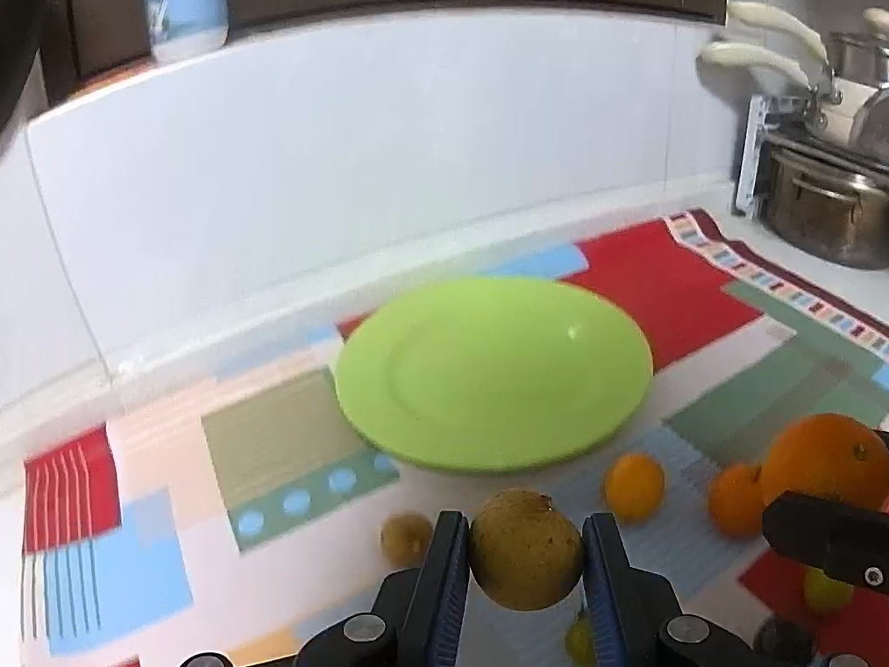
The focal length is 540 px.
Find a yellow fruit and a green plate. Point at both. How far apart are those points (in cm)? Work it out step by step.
Yellow fruit: pixel (523, 557), depth ≈ 10.5 cm
Green plate: pixel (475, 376), depth ≈ 37.7 cm
Offset across the image ≈ 5.6 cm
Depth offset = 37.7 - 10.5 = 27.2 cm
Total distance = √(offset across the image² + depth offset²) = √(5.6² + 27.2²) = 27.8 cm
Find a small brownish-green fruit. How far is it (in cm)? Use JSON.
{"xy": [407, 534], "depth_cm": 25.2}
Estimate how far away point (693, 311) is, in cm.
45.4
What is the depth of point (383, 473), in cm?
31.2
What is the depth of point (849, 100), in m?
0.46
